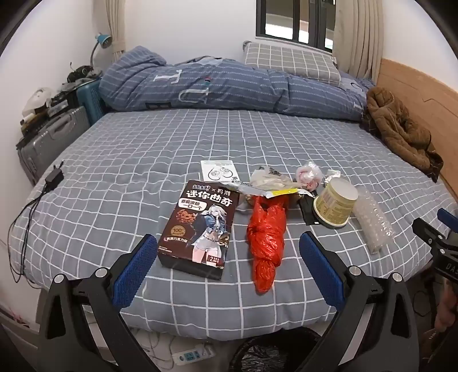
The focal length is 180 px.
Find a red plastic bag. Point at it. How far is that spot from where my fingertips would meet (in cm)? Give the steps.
Where the fingertips would meet: pixel (226, 234), depth ≈ 13.1 cm
Red plastic bag: pixel (266, 229), depth ≈ 23.5 cm
Forward = object depth − fingertip depth = 23.5 − 13.1 = 10.4 cm
Right of the fingertips ≈ 5.4 cm
Down from the fingertips ≈ 2.2 cm
Straight-line distance = √(forward² + right² + down²) = √(10.4² + 5.4² + 2.2²) = 11.9 cm
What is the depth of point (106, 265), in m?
0.224
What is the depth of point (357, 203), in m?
0.304
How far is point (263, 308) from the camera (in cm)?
20.1
